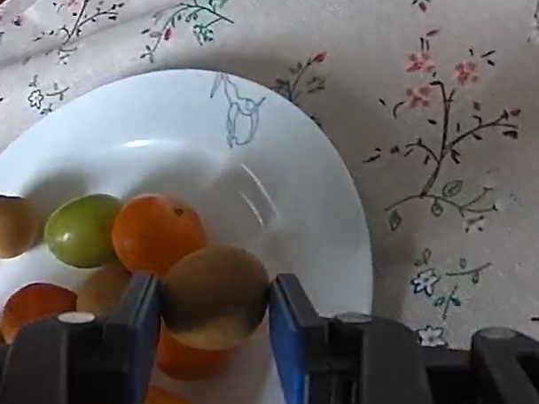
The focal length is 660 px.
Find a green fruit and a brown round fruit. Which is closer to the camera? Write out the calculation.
Green fruit: at (79, 228), depth ≈ 23.9 cm
Brown round fruit: at (217, 288), depth ≈ 14.0 cm
Depths: 14.0 < 23.9
Closer: brown round fruit
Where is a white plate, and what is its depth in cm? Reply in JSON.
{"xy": [222, 143], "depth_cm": 25.4}
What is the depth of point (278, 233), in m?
0.226
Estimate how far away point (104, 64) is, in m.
0.320
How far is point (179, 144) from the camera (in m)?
0.267
